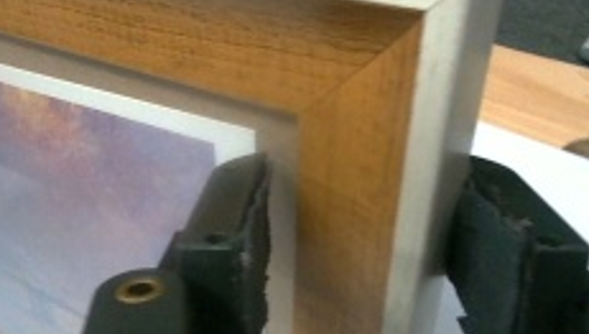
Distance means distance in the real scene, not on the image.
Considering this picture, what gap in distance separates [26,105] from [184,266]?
10.6 cm

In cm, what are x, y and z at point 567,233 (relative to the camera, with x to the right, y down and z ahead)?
(3.7, 0.9, 7.4)

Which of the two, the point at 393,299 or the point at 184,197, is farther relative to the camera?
the point at 184,197

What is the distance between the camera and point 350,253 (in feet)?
0.295

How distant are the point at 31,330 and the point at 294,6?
188 millimetres

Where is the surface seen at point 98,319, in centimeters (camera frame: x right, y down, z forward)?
(-2.2, 1.7, 6.2)

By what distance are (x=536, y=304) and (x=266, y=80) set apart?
51 mm

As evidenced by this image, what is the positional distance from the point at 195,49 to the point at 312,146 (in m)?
0.026

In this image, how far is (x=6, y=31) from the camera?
133mm

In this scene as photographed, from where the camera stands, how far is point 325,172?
0.087m

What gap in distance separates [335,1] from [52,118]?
0.324 feet

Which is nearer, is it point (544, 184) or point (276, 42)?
point (276, 42)

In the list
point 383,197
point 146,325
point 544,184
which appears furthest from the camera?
point 544,184

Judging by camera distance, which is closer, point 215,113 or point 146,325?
point 146,325

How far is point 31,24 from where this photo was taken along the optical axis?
12.3 centimetres

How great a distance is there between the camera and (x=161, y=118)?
112mm

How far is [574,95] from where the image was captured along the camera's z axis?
35.2 cm

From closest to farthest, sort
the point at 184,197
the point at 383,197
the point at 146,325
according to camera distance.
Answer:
the point at 146,325 → the point at 383,197 → the point at 184,197

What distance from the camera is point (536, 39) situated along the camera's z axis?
4.431 feet

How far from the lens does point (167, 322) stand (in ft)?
0.201

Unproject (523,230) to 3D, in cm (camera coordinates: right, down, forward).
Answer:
(3.1, 0.9, 7.5)

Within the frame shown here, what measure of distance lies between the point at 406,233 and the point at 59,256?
0.438 feet

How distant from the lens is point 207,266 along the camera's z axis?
7.0 centimetres
